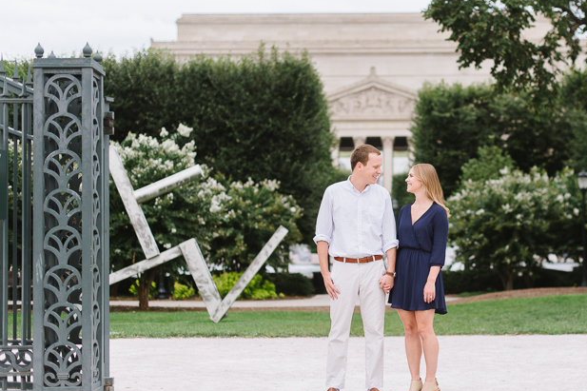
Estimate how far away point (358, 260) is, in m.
5.691
